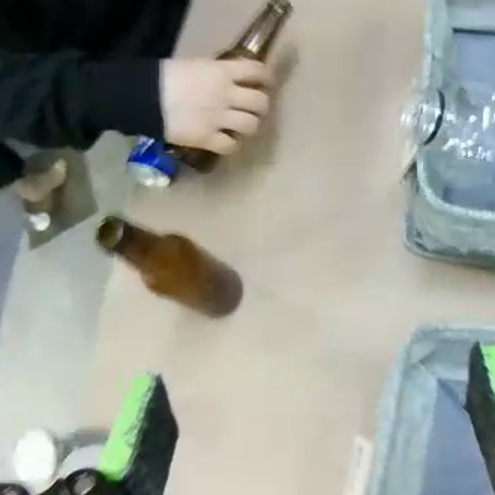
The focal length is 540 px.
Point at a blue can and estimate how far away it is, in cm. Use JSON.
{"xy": [152, 165], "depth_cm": 54.2}
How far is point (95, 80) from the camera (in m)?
0.455
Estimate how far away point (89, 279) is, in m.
1.610
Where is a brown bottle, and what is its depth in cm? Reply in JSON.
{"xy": [176, 267], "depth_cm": 41.0}
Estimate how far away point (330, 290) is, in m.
0.496
